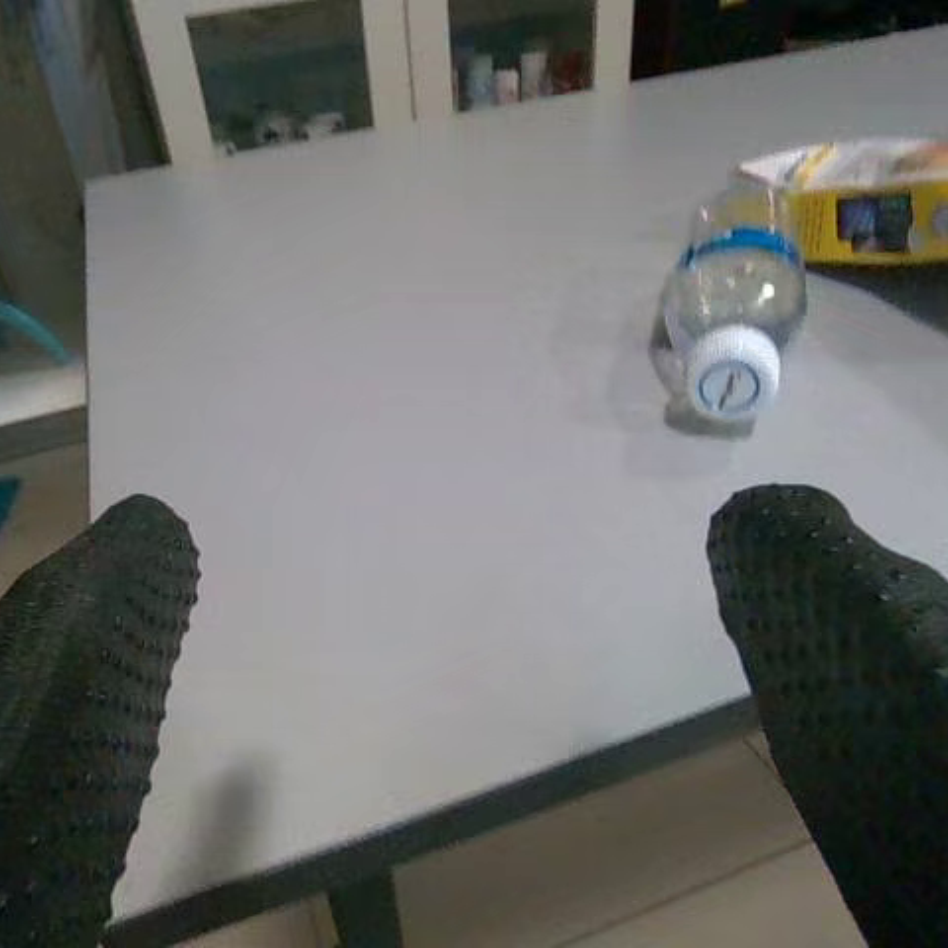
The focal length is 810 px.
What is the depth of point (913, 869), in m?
0.064
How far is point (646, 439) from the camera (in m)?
0.291
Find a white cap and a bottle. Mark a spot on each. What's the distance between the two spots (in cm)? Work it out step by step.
White cap: at (731, 364), depth ≈ 26.1 cm
Bottle: at (731, 301), depth ≈ 29.6 cm
Offset in the image plane ≈ 3.3 cm
Depth offset = 29.6 - 26.1 = 3.5 cm
Straight-line distance = sqrt(offset in the image plane^2 + depth offset^2) = sqrt(3.3^2 + 3.5^2) = 4.8 cm
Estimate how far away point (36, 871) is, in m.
0.063
